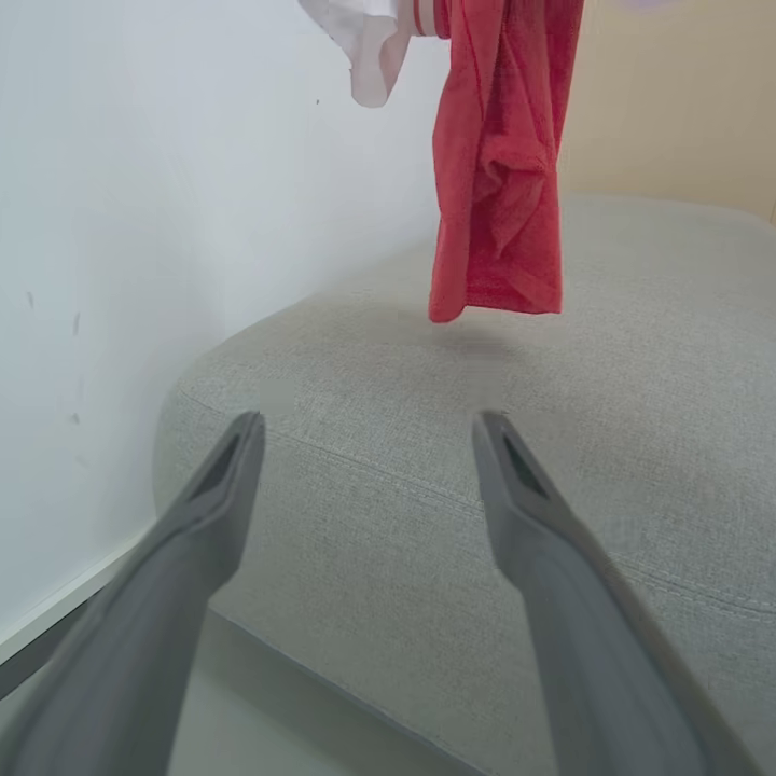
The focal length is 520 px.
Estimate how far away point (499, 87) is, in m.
0.323
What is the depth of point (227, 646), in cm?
58.3
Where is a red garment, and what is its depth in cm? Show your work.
Location: (514, 36)
Opposite edges: (435, 159), (556, 162)
Size in the image = sqrt((556 - 435)^2 + (162 - 159)^2) = 121 px
True size: about 7.7 cm
Depth = focal length * true size / size in the image = 520 * 7.7 / 121 = 33.1 cm
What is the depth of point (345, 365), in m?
0.435
